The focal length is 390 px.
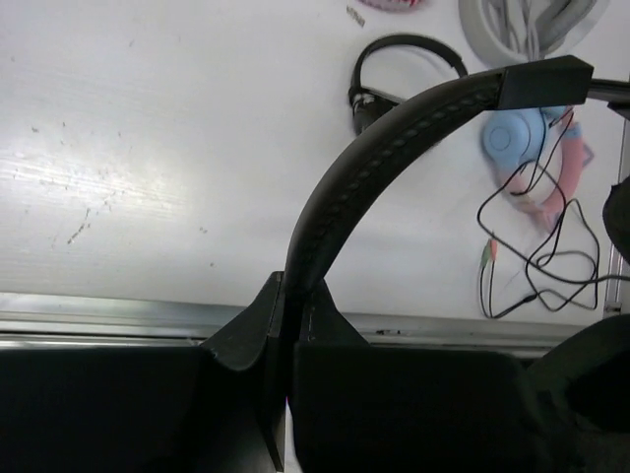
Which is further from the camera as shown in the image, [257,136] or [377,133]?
[257,136]

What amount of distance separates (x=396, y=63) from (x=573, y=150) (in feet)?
1.116

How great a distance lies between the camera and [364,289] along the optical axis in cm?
51.3

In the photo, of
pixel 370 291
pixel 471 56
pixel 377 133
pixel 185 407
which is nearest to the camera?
pixel 185 407

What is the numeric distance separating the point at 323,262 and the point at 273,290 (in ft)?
0.076

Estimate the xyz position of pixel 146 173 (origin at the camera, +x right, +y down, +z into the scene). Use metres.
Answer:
(-0.182, -0.071, 0.415)

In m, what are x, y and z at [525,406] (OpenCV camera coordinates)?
(0.017, 0.014, 0.032)

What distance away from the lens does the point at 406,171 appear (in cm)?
53.0

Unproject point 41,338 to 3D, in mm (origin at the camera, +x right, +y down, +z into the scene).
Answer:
(-279, 100, 390)

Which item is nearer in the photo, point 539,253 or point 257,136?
point 257,136

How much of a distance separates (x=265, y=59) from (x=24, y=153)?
27.3 centimetres

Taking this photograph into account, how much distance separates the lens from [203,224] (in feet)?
1.438

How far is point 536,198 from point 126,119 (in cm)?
59.4

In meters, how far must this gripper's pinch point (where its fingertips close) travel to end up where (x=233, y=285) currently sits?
0.318

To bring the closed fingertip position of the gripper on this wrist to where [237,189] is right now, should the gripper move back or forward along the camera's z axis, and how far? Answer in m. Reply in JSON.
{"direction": "forward", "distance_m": 0.301}

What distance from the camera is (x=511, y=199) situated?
23.55 inches

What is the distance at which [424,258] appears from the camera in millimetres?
545

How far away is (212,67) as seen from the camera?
0.436 metres

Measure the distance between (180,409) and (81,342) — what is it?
1.450 feet

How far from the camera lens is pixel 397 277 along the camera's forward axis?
530mm

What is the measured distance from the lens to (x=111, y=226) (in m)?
0.405

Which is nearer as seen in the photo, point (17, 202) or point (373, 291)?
point (17, 202)

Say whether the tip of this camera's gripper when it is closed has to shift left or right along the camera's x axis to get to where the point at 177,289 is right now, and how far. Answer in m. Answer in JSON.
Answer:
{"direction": "left", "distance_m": 0.147}

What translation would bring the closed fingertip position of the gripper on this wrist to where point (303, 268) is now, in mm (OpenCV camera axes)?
(3, -9, -39)

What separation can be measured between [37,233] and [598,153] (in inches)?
32.83

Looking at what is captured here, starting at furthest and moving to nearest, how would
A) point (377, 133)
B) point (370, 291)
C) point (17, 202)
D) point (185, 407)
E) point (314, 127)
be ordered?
1. point (370, 291)
2. point (314, 127)
3. point (17, 202)
4. point (377, 133)
5. point (185, 407)

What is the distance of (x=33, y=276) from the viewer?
382mm
